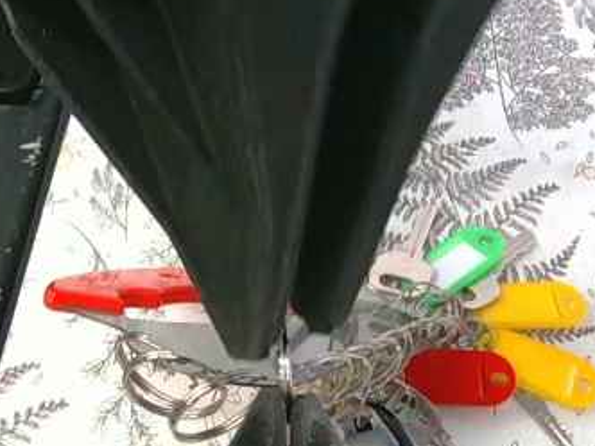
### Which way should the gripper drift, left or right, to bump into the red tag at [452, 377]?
right

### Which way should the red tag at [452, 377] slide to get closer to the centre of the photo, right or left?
left

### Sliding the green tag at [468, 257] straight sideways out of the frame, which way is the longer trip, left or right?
left

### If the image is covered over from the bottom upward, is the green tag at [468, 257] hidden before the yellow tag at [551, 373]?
no

